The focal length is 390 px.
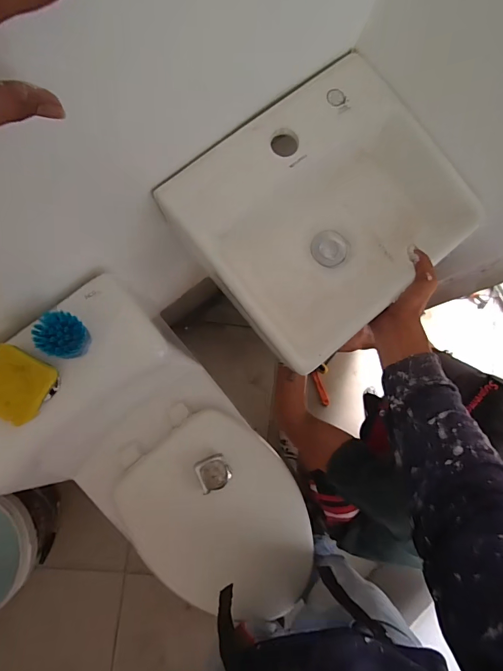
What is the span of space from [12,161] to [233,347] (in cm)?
86.9

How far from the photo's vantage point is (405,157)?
53.2 centimetres

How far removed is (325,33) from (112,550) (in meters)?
1.344

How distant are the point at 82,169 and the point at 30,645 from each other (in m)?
1.361

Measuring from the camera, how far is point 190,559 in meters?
0.788

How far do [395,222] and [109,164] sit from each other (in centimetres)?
41.3

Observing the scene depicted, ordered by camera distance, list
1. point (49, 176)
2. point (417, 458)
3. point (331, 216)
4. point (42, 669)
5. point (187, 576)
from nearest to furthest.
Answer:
1. point (417, 458)
2. point (49, 176)
3. point (331, 216)
4. point (187, 576)
5. point (42, 669)

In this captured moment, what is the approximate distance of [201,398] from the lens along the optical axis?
0.881 meters

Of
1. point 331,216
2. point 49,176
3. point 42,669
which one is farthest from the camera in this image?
point 42,669

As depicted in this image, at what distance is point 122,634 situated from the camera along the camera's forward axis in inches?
46.04

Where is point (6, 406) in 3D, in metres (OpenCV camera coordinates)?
(-0.293, 0.085, 0.466)

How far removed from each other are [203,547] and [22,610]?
2.539 feet

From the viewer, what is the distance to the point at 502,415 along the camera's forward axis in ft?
1.893

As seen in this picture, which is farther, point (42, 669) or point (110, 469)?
point (42, 669)

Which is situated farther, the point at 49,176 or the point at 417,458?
the point at 49,176

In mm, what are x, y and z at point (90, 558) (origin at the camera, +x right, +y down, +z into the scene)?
(-487, 673, 1179)

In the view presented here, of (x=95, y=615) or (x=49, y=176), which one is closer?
(x=49, y=176)

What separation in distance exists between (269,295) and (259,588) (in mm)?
646

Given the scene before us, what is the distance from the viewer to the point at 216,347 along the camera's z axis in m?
1.263

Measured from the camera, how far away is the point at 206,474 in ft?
2.647

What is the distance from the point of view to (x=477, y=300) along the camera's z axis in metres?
1.412

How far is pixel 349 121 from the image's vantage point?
0.520 m

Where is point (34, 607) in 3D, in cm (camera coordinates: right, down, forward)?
(-64.7, 80.7, 116.1)
